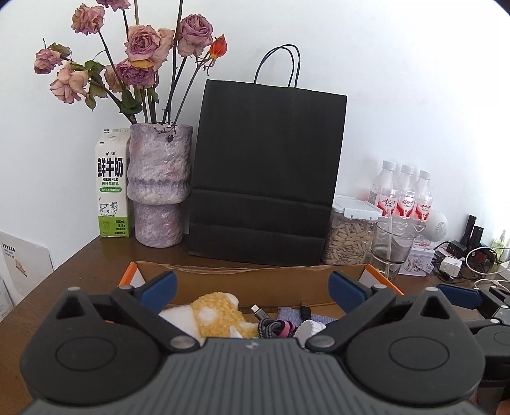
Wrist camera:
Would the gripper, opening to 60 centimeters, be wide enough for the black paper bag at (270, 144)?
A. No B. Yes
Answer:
B
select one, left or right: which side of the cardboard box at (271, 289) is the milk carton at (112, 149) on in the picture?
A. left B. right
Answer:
A
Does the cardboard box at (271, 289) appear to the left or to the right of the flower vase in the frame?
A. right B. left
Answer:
A
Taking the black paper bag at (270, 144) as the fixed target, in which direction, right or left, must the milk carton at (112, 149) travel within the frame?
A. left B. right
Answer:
B
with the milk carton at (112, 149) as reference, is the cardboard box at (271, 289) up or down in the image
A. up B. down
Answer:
B
